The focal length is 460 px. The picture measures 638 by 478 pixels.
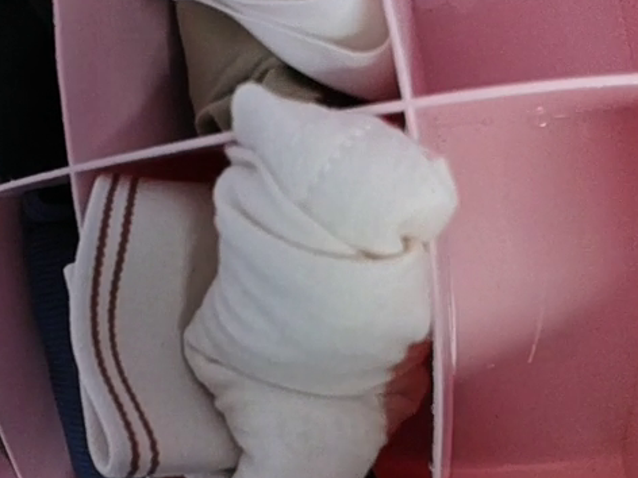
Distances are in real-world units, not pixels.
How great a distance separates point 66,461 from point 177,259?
9.3cm

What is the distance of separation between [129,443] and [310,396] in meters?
0.032

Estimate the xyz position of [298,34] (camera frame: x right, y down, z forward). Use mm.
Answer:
(-3, -35, 74)

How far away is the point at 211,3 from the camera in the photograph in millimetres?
81

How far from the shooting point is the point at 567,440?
4.98 inches

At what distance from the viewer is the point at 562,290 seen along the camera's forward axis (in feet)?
0.385

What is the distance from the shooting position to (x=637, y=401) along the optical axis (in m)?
0.117

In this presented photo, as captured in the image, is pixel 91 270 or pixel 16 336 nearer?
pixel 91 270

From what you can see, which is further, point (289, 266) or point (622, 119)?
point (622, 119)

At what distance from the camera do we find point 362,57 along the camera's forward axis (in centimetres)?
7.4

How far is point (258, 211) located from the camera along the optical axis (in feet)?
0.214

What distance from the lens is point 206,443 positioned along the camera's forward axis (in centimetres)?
7.1

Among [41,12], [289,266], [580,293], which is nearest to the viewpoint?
[289,266]

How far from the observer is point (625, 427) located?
0.121 meters

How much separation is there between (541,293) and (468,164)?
42 millimetres

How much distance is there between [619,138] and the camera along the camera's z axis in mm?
105

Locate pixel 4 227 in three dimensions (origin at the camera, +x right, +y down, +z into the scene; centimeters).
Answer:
(-8.6, -0.3, 10.7)

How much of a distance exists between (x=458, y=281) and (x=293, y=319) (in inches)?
2.87

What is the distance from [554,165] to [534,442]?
0.285ft

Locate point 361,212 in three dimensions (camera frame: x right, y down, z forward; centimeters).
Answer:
(0.6, -0.4, 6.1)

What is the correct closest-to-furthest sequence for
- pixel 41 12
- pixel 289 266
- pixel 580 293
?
pixel 289 266, pixel 41 12, pixel 580 293

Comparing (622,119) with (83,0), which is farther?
(622,119)

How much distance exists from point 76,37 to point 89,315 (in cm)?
5.7
